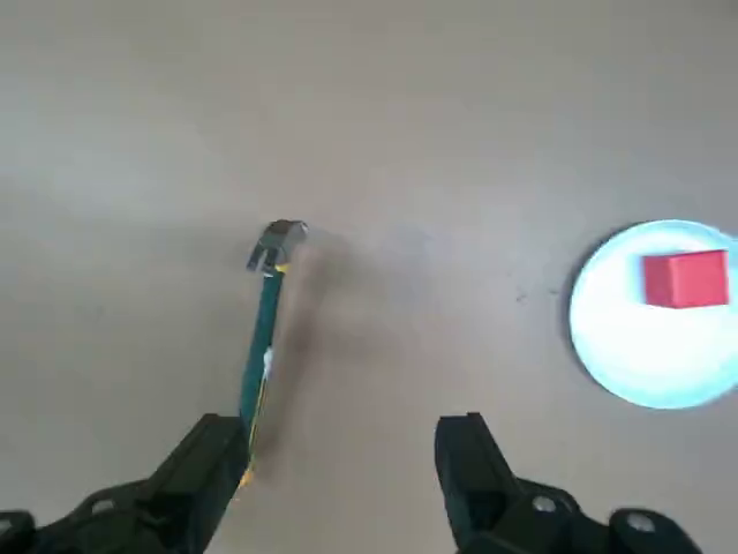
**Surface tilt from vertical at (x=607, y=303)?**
85°

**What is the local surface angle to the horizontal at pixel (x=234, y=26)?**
0°

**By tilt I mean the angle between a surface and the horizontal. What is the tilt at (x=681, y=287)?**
2°

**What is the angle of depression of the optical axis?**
85°

